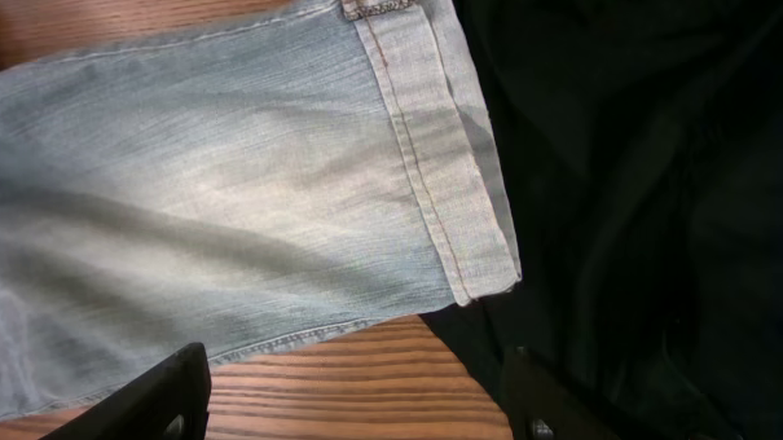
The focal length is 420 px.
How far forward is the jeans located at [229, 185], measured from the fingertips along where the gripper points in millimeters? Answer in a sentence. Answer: The jeans lie ahead of the gripper tips, along the gripper axis, by 162 mm.
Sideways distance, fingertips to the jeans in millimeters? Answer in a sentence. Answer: Centering the tool tip on the jeans calls for a sideways translation of 82 mm to the left.
